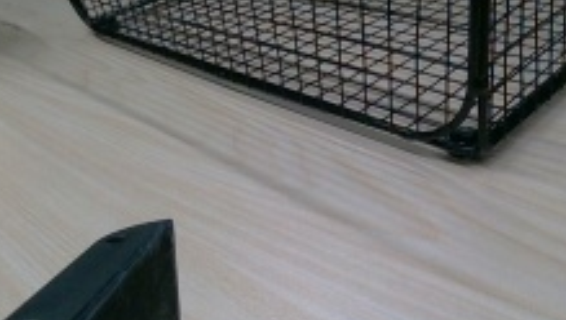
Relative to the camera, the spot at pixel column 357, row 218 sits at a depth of 8.0 inches.
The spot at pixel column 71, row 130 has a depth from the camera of 11.8 inches.
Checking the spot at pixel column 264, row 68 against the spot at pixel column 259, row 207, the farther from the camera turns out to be the spot at pixel column 264, row 68.
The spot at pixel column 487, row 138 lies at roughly 8.4 inches from the camera.
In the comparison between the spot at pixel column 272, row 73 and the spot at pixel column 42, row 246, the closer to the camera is the spot at pixel column 42, row 246.
